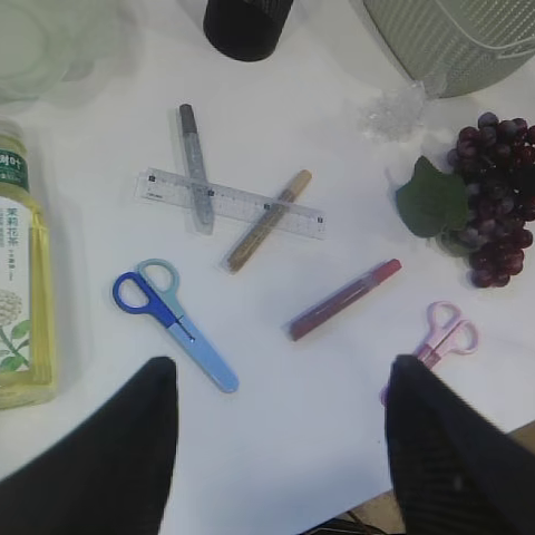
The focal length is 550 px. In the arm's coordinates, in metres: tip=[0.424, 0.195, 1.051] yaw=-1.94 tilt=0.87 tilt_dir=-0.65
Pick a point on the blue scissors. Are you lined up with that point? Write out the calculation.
Blue scissors: pixel (175, 323)
Spot straight below the gripper: (141, 477)
Gap right in the image: about 0.012 m
Gap up in the image: about 0.108 m
Image right, in the arm's axes = (cos(yaw), sin(yaw)) = (cos(-1.94), sin(-1.94)) = (-0.361, -0.933)
Image up, in the arm's axes = (-sin(yaw), cos(yaw)) = (0.933, -0.361)
Move = gap right * image right + gap up * image up = 0.012 * (-0.361, -0.933) + 0.108 * (0.933, -0.361) = (0.096, -0.050) m
Goal = tip + move = (0.424, 0.195) + (0.096, -0.050) = (0.520, 0.145) m
Length of the move = sqrt(0.096^2 + (-0.050)^2) = 0.108 m
Lined up (within 0.02 m)? 0.108 >= 0.02, so no
